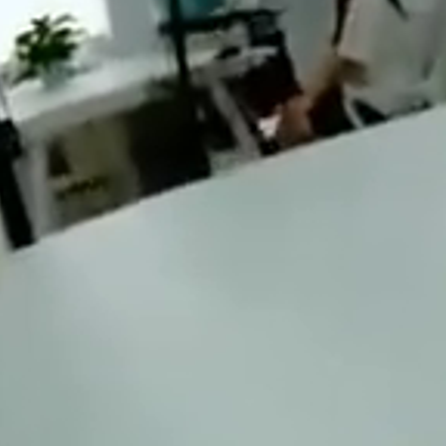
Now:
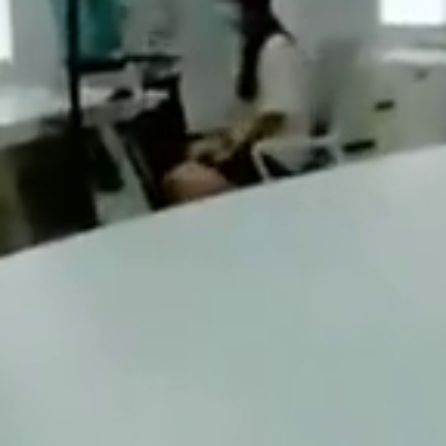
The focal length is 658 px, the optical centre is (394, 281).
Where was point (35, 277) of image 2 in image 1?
[152, 226]
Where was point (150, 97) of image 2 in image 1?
[257, 53]
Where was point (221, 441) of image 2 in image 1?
[370, 367]
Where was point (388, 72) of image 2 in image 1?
out of view
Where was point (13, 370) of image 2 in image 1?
[142, 312]
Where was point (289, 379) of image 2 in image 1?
[437, 303]
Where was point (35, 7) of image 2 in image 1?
out of view
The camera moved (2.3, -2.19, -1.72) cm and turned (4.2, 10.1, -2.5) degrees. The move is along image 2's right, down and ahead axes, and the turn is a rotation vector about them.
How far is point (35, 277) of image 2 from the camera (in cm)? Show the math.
In image 1: (152, 226)
Lens distortion: too large to triangulate
Estimated depth: about 61.0 cm
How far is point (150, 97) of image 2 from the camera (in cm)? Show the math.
In image 1: (257, 53)
Lens distortion: too large to triangulate
Estimated depth: about 220.3 cm
